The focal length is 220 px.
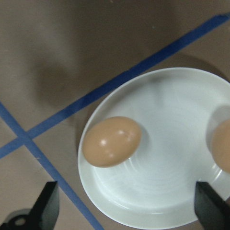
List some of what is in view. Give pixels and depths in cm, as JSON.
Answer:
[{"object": "plate", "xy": [169, 157], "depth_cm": 24.5}]

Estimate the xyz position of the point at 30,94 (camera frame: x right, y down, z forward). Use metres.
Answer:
(-0.079, -0.019, 0.203)

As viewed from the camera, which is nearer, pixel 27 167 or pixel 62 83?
pixel 62 83

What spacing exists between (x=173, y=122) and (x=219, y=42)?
0.086 meters

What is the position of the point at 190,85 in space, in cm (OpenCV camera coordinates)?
(7.1, -2.8, 21.5)

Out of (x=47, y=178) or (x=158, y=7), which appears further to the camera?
(x=47, y=178)

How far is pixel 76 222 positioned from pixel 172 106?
17.9 centimetres

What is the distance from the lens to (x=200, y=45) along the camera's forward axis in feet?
0.688

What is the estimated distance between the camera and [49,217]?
120 mm

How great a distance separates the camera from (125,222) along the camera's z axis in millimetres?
255

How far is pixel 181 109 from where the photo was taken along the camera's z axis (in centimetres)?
22.6

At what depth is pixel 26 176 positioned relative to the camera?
233mm

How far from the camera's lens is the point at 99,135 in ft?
0.631

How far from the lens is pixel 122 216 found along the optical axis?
25.6cm

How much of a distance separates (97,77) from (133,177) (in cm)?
11.9

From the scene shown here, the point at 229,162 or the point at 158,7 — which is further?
the point at 229,162

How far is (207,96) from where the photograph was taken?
0.223m

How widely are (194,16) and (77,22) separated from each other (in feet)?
0.340
